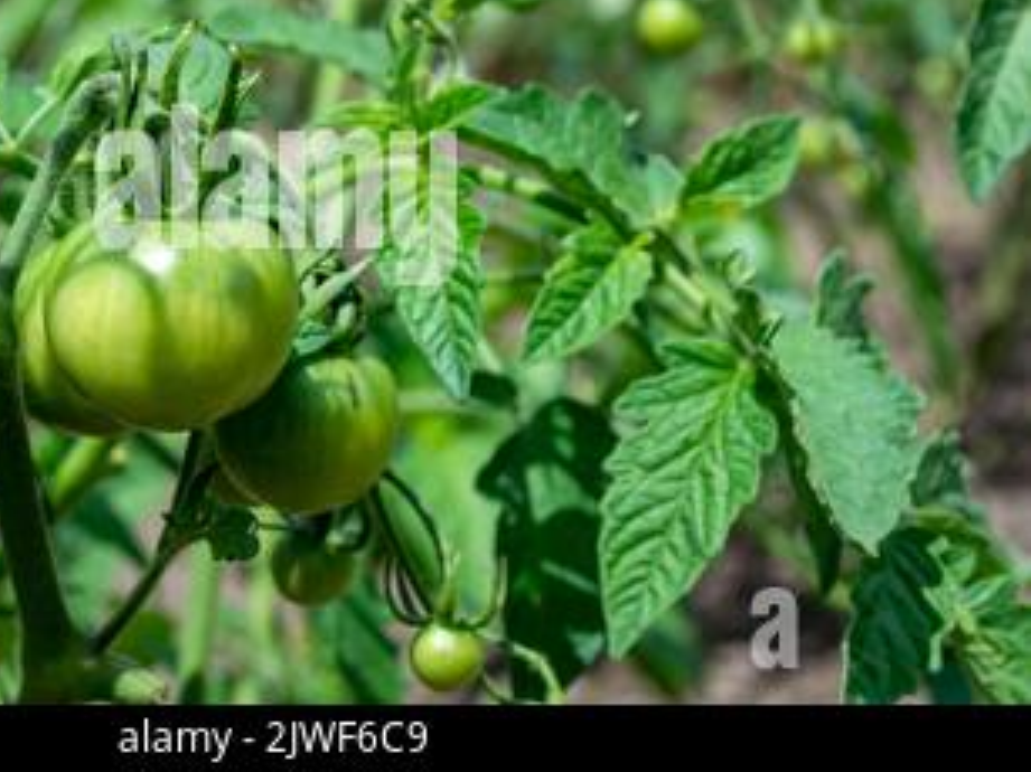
Q1. Estimate how far from the lens the green leaf at <676, 481> is.
A1. Somewhere near 91.6 cm.

Q2. the green tomato at <172, 320>, width
A2. My estimate is 6.0 cm.

Q3. What is the real-world size of the green leaf at <676, 481> at its longest?
A3. It measures roughly 8.8 cm.

Q4. Ignore everything else; how wide is the green leaf at <676, 481>?
A4. About 4.0 cm, judging by the image.

Q5. Where along the depth axis is the green tomato at <172, 320>, counting from the camera?
A5. 80.1 cm from the camera.

Q6. At what distance from the camera does the tomato cluster appear?
A6. I'd estimate 80.5 cm.

